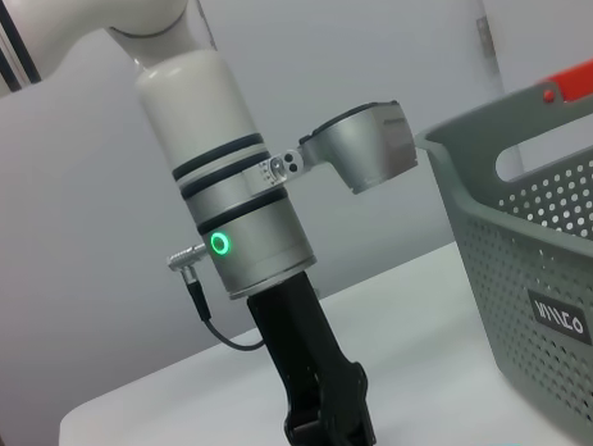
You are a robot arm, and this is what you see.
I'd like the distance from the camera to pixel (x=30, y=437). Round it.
97 cm

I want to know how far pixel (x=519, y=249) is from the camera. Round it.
45 cm

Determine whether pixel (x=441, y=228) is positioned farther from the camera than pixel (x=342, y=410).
yes

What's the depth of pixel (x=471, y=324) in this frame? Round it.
71 cm

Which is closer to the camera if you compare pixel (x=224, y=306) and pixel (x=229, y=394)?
pixel (x=229, y=394)

